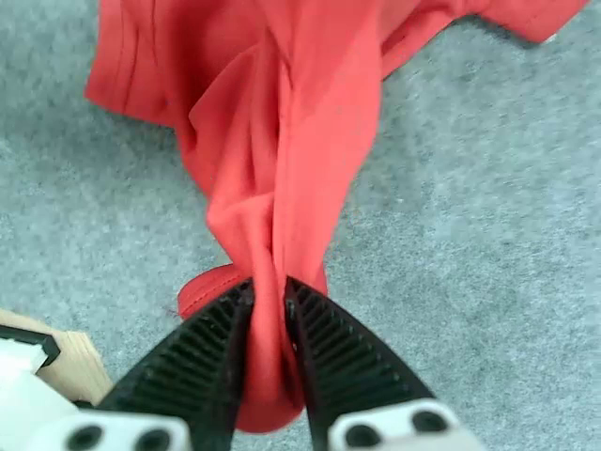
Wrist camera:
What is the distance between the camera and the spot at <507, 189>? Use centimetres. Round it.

The spot at <507, 189> has a depth from the camera of 23 centimetres.

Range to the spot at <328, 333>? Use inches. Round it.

From the lens, the spot at <328, 333> is about 4 inches away.

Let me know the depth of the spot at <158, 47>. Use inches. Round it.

In camera coordinates, the spot at <158, 47> has a depth of 7 inches.

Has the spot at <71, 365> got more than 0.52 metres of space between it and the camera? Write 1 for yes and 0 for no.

0

